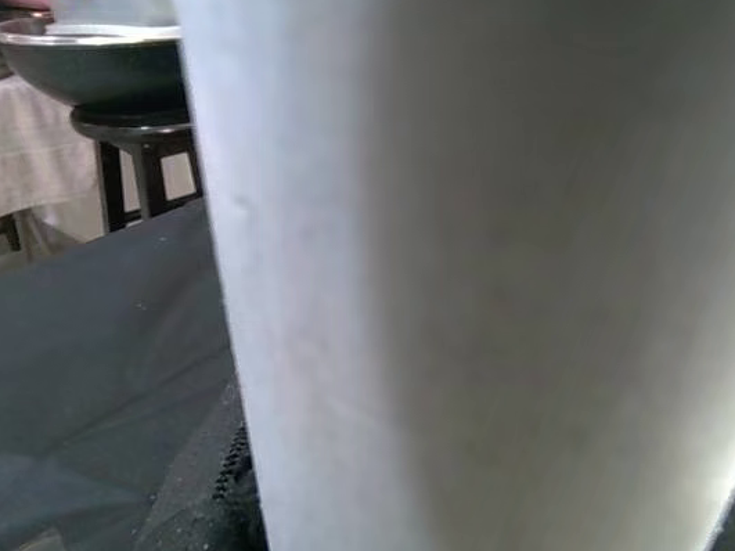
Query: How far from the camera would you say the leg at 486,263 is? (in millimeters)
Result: 45 mm
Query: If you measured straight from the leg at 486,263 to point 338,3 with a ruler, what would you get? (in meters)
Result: 0.023 m
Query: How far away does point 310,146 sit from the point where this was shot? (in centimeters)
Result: 4.5 cm
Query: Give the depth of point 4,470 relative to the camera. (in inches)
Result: 9.0 in
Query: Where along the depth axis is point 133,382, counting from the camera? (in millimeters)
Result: 272 mm
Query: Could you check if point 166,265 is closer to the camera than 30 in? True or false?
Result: true
